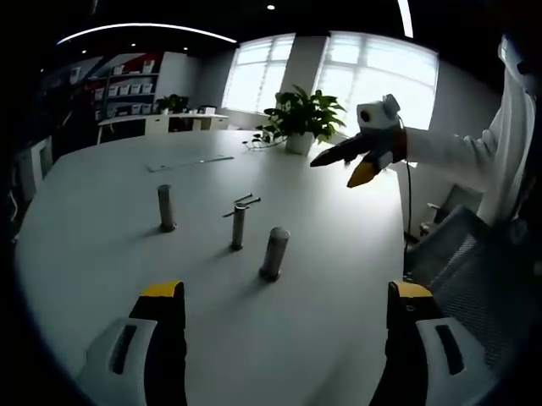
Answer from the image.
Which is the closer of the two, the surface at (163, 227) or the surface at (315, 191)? the surface at (163, 227)
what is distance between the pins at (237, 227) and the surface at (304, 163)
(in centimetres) 58.0 centimetres
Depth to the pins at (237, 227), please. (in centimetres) 21.4 centimetres
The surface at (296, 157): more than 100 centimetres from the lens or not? no
